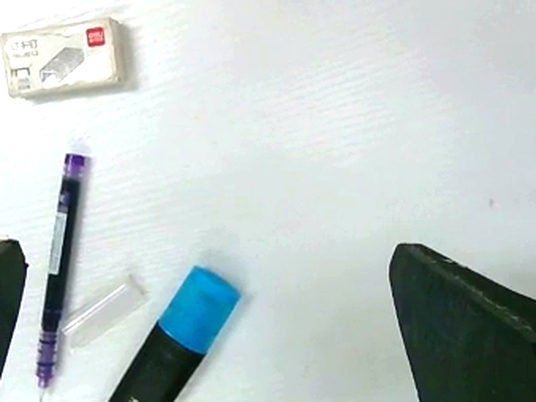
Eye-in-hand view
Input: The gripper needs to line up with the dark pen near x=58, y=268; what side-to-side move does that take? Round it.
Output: 7 centimetres to the left.
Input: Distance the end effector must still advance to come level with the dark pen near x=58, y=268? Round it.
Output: Roughly 8 centimetres ahead of the tips.
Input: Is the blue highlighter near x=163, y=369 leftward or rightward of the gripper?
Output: Left for the blue highlighter near x=163, y=369.
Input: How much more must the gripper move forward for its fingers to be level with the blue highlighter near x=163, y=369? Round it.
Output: The blue highlighter near x=163, y=369 is 3 centimetres ahead.
